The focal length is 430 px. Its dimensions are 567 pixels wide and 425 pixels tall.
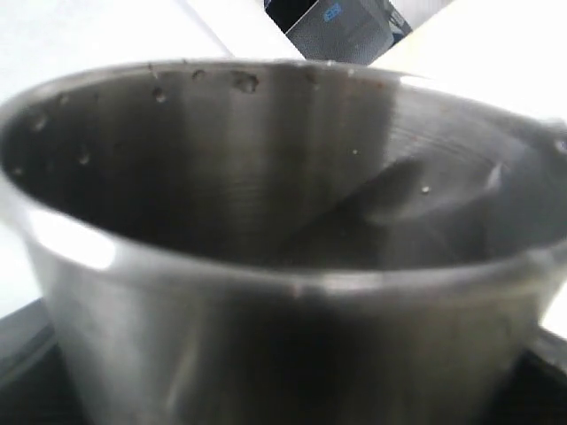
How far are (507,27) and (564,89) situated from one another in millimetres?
210

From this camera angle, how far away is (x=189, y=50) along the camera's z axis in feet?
2.187

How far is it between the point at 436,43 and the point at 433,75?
11.1 centimetres

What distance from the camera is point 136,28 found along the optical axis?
2.034 ft

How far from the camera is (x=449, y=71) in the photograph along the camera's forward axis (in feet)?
1.947

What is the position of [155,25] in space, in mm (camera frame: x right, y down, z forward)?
(-187, -247, 649)

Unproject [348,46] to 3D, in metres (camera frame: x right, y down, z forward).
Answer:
(0.273, -0.599, 1.795)

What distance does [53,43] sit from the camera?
0.519 meters

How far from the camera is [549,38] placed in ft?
1.523

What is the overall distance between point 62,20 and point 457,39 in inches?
21.40

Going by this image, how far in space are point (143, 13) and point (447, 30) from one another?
0.472m

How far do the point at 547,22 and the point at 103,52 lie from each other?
0.529 metres

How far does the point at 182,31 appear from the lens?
0.677 m

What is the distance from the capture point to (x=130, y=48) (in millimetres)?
595

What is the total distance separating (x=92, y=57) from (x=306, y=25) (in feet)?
4.173

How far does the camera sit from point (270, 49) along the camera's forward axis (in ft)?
2.579

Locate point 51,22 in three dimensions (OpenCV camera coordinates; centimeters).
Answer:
(-27.8, -20.5, 53.1)

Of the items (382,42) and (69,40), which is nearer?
(69,40)

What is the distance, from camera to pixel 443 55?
0.649 meters
